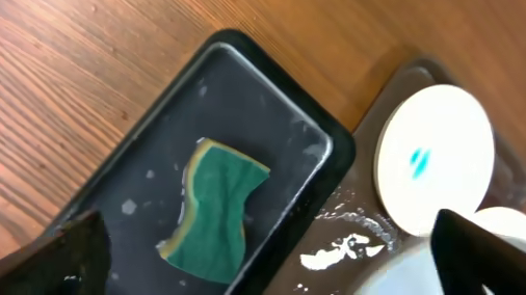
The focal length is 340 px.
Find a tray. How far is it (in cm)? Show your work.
Location: (234, 102)
Endpoints: (134, 127), (285, 256)
Size in the image = √((285 - 134)² + (256 - 127)²) = 199 px
Real size ≈ 19.6 cm
Depth = focal length · real size / size in the image = 340 · 19.6 / 199 = 33.5 cm
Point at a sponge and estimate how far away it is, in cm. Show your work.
Location: (204, 248)
Endpoints: (193, 275), (236, 150)
Size in the image = √((236 - 193)² + (275 - 150)²) = 132 px
Real size ≈ 11.7 cm
Depth = focal length · real size / size in the image = 340 · 11.7 / 132 = 30.1 cm
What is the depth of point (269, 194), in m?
0.34
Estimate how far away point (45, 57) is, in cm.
27.2
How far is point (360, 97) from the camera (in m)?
0.38
